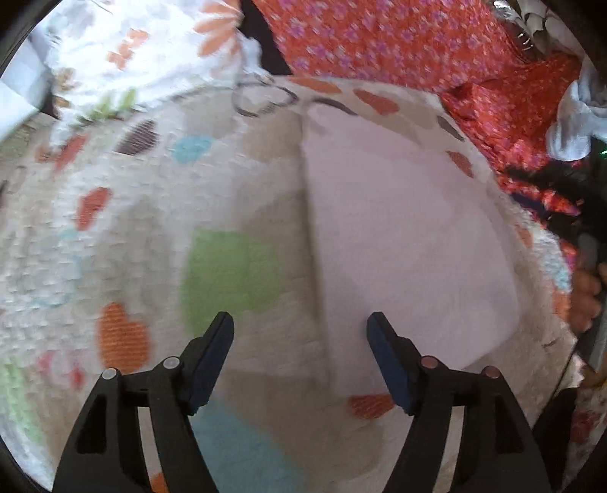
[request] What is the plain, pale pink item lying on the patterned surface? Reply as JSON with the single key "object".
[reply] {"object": "cloth"}
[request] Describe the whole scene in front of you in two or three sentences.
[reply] Your two black gripper fingers are open above a light-coloured surface printed with hearts, leaves and other colourful shapes, and a plain pale pink cloth lies on it. Behind it are a red floral fabric and a white fabric with orange and green motifs. At the right edge, a hand is next to a black device that is partly out of view.
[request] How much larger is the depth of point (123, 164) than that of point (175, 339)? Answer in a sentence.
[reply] From the viewpoint, point (123, 164) is farther than point (175, 339) by approximately 7.6cm.
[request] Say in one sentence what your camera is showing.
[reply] A pale pink cloth lies on a colourfully patterned bedspread or mat, with two black gripper fingers reaching in from the bottom of the view.
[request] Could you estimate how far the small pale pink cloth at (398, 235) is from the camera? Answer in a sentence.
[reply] The small pale pink cloth at (398, 235) sits 18.7cm from the camera.
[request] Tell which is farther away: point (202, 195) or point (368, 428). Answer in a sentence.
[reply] Out of point (202, 195) and point (368, 428), the one further from the camera is point (202, 195).
